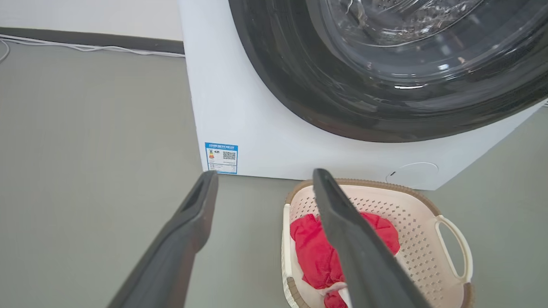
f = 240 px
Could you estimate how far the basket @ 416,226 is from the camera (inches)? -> 18.7 inches
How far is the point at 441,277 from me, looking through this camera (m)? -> 0.412 meters
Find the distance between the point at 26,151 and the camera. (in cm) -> 57.1 centimeters
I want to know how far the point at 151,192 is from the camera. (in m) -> 0.554 meters
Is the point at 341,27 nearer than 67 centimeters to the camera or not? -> yep
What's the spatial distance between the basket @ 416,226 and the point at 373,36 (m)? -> 0.370 meters
